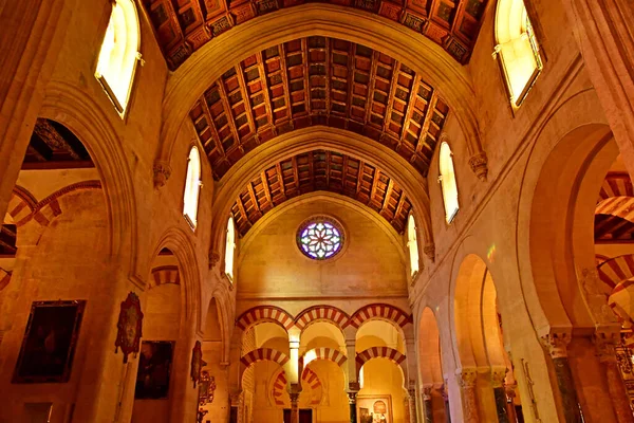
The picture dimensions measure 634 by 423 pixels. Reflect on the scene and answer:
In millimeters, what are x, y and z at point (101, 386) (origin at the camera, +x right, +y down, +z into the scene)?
(-2910, 2367, 6223)

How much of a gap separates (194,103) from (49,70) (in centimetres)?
474

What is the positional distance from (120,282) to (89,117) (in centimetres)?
242

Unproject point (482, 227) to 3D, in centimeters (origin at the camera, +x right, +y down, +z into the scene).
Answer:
(302, 30, 838)

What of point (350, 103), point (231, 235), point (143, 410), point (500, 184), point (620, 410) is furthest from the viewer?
point (231, 235)

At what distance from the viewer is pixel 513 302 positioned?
276 inches

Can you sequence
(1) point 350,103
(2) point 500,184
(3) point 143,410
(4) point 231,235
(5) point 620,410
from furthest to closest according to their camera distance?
(4) point 231,235
(1) point 350,103
(3) point 143,410
(2) point 500,184
(5) point 620,410

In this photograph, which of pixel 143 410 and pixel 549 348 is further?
pixel 143 410

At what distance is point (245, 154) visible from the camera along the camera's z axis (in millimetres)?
12859

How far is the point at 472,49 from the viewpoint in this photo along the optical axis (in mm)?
8773

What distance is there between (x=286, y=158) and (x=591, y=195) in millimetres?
8539

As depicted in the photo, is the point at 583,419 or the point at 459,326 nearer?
the point at 583,419

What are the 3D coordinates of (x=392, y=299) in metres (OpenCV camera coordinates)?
(2.50, 2.92, 15.22)

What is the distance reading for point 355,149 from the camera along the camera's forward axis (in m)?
13.3

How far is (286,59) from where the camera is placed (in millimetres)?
10953

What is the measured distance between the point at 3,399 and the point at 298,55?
8741mm

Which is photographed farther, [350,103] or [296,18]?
[350,103]

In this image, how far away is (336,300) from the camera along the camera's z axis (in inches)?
596

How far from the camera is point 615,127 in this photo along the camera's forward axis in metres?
3.79

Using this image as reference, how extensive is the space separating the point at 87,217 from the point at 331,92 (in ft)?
23.0

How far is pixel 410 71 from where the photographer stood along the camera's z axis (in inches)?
406

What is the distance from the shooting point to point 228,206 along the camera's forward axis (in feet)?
40.8

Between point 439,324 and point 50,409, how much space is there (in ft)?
27.2
